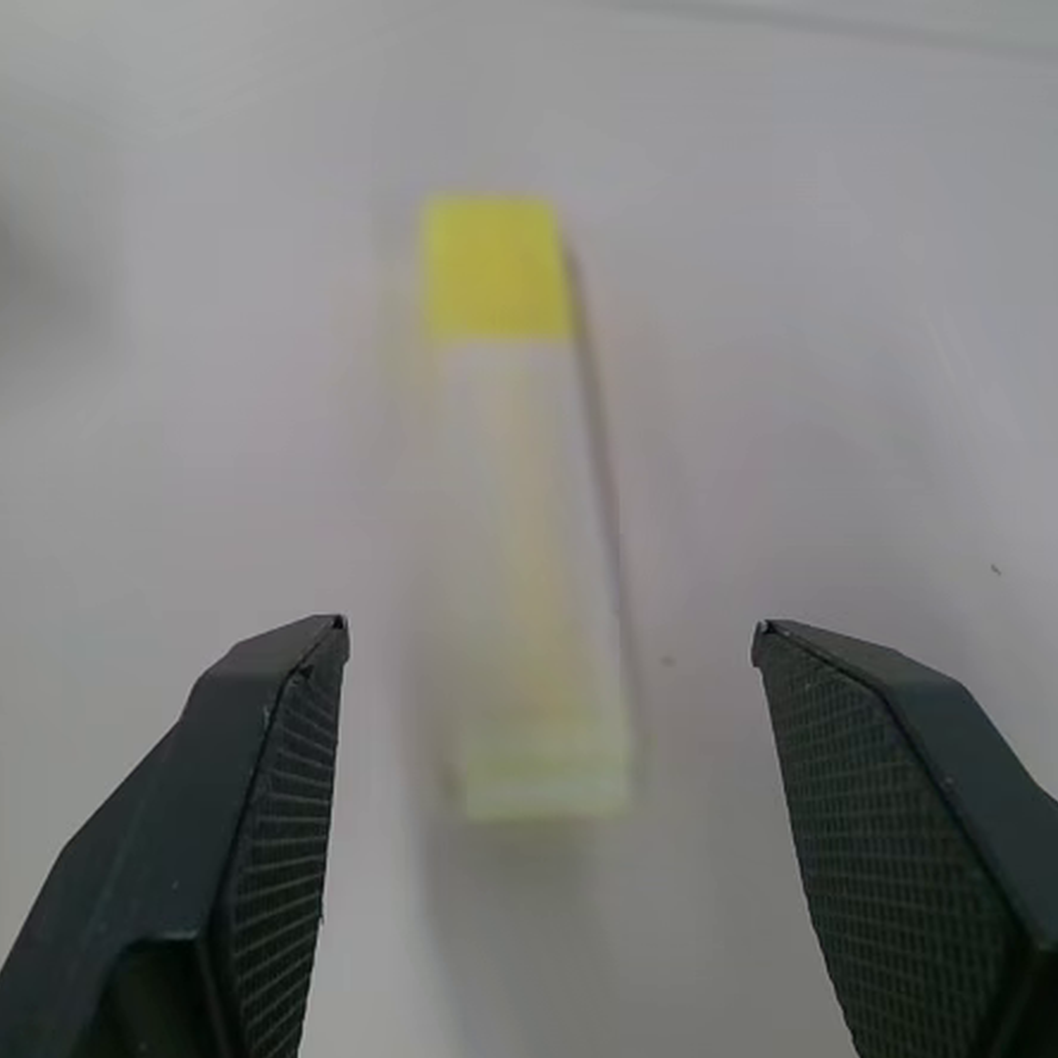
Not the length, the width: how wide is the highlighter?
1 in
Camera-to-highlighter range?
[A] 11 in
[B] 6 in
[B] 6 in
